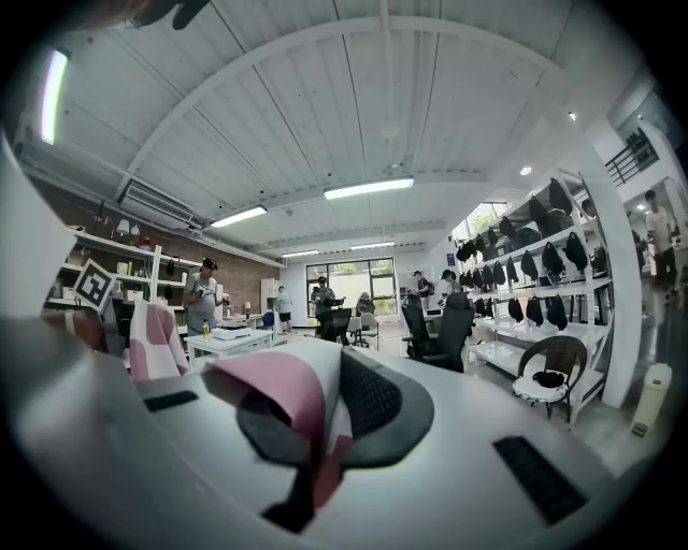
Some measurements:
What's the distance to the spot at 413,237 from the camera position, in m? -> The spot at 413,237 sits 4.68 m from the camera.
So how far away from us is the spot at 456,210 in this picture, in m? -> The range from the camera to the spot at 456,210 is 3.10 m.
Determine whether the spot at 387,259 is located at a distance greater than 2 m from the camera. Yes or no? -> yes
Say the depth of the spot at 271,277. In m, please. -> The range from the camera to the spot at 271,277 is 5.60 m.
